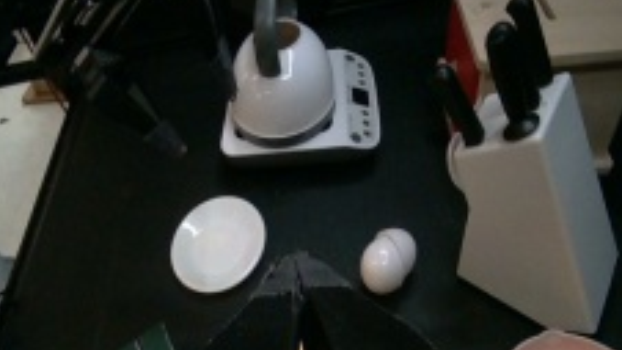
From the viewpoint of someone standing in front of the camera but facing toward the lens, on which side, right or left, does the white knife block located at (x=538, y=238) sit relative to the white kettle?
(A) left
(B) right
=> A
If the photo is revealed on screen with a downward wipe, which of the egg located at (x=392, y=257) or the white kettle shows up first?
(A) the white kettle
(B) the egg
=> A
To tow the white knife block located at (x=538, y=238) over to the white kettle, which way should the robot drag it, right or left?
(A) right
(B) left
=> B
